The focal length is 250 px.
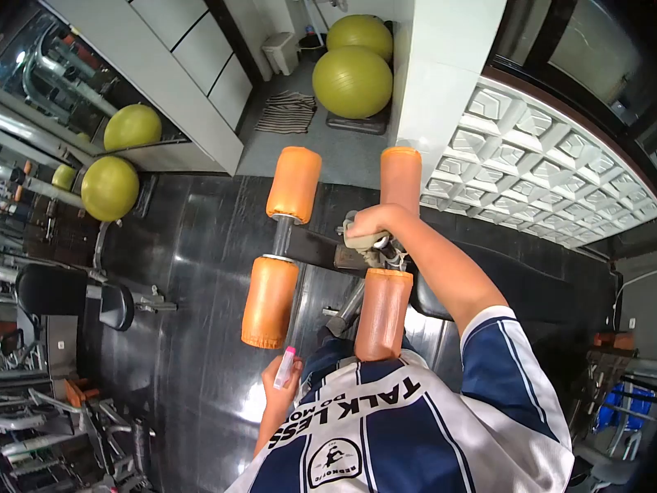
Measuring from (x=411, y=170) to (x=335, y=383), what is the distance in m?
0.556

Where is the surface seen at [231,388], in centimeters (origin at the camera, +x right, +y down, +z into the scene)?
(-60.6, 89.9, 132.9)

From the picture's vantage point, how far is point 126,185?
1348 millimetres

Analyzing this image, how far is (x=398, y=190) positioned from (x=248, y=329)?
21.28 inches

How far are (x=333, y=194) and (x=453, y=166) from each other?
77.6 cm

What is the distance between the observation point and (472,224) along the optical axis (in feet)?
4.655

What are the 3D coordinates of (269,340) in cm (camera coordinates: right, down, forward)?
(-14.9, 23.7, 59.6)

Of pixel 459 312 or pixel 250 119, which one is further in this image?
pixel 250 119

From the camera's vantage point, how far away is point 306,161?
0.677 metres

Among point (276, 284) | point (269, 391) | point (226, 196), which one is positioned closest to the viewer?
point (269, 391)

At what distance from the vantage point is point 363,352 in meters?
0.578

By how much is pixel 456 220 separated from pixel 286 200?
3.908 feet

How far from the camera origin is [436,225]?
1469 mm

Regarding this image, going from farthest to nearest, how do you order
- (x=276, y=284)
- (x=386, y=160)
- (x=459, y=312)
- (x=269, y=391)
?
(x=386, y=160) > (x=276, y=284) > (x=269, y=391) > (x=459, y=312)

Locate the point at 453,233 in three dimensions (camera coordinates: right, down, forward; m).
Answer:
(0.789, -0.090, 1.446)

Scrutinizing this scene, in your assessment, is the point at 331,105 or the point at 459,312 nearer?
the point at 459,312

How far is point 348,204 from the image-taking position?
1536 millimetres

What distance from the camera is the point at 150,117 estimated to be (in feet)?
4.533

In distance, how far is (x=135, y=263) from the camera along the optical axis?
1576 mm

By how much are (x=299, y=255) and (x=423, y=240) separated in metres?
0.387

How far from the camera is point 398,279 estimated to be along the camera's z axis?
23.31 inches

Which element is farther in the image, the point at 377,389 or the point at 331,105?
the point at 331,105

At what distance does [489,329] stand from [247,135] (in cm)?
190.6
